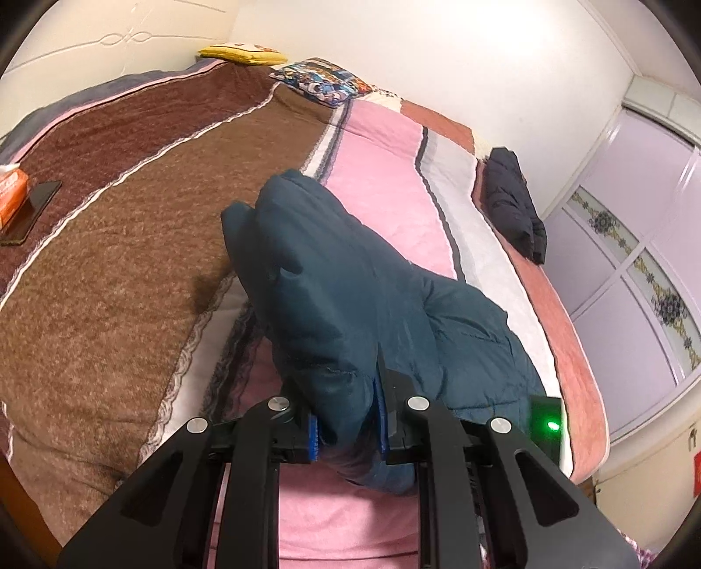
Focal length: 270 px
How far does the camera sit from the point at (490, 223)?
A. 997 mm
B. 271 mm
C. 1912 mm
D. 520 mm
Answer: A
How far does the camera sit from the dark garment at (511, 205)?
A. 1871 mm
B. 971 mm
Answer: B
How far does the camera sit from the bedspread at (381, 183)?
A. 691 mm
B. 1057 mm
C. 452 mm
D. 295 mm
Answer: A
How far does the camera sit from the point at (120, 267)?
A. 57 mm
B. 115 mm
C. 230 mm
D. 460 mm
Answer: C
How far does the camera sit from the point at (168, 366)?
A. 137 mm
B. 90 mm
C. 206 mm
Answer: C
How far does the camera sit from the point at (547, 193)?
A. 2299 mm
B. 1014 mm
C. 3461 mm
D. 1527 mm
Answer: D
